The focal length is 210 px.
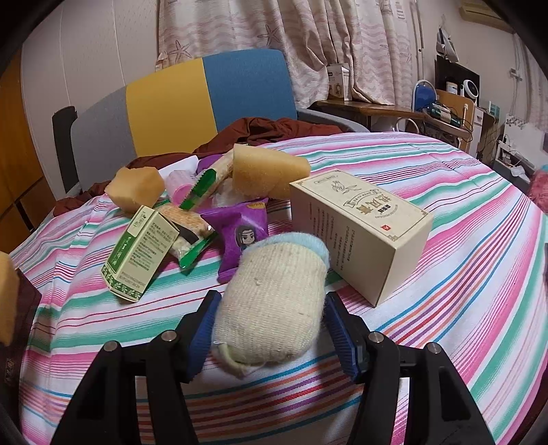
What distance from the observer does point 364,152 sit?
1.068ft

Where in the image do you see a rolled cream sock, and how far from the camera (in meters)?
(274, 301), 0.090 meters

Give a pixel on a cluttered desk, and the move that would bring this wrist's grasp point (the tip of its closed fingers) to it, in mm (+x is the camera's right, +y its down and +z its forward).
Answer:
[394, 110], offset (582, -657, 614)

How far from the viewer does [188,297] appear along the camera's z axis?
0.143m

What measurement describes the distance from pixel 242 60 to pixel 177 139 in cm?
46.7

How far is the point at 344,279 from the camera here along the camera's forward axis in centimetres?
14.1

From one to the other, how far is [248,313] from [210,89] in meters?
0.942

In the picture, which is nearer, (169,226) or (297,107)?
(169,226)

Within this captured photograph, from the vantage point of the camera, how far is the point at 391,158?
30.5cm

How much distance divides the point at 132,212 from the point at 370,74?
139.2 cm

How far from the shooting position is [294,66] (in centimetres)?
84.1

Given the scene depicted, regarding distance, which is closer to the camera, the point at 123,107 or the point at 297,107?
the point at 123,107

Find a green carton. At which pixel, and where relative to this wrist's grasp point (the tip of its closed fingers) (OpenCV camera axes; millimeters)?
(140, 253), offset (-101, -26, 9)

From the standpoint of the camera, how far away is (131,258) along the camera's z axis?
13.2 centimetres

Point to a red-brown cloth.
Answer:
[267, 130]

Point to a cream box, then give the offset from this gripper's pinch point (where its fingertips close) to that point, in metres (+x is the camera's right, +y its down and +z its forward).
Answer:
[363,233], offset (0.050, -0.040, -0.019)

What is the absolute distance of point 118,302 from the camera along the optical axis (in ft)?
0.460

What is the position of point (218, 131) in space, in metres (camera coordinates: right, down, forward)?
(-0.229, -0.463, 0.797)

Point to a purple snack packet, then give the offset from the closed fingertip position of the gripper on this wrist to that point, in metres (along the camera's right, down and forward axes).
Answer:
(240,233), offset (-0.023, -0.041, 0.016)

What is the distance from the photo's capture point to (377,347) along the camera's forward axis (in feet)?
0.215

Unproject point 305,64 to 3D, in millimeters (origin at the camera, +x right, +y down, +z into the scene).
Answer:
(181, -963, 852)

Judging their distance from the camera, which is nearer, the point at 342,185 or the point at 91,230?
the point at 342,185

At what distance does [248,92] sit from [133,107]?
1.698 ft
